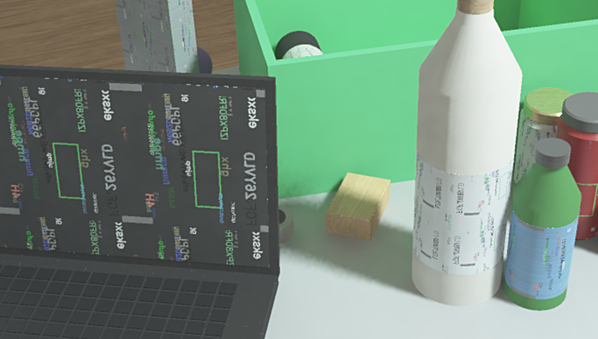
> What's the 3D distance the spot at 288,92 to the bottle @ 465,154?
~244 mm
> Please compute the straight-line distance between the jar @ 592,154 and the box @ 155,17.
~530 mm
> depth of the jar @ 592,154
~978 mm
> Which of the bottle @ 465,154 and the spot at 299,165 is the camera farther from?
the spot at 299,165
